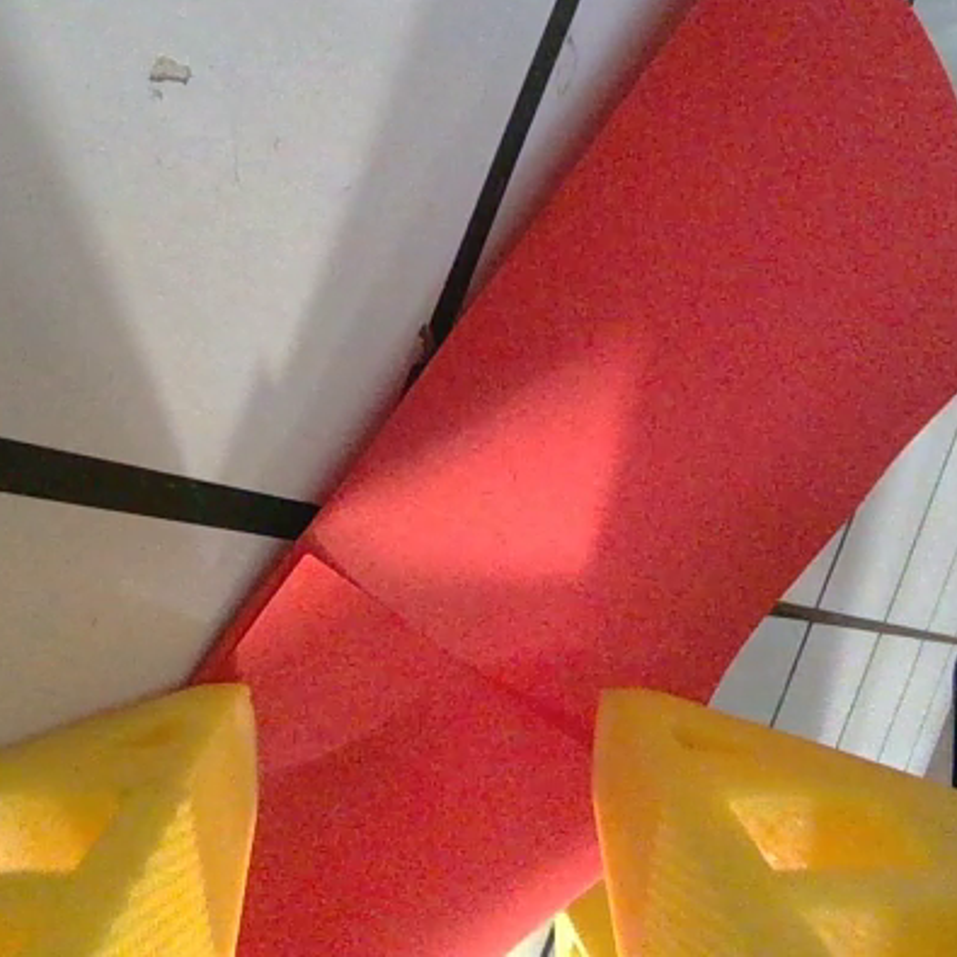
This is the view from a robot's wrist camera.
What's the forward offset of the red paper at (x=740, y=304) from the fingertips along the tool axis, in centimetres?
~5 cm
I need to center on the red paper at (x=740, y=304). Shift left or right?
right
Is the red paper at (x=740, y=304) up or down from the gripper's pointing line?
up
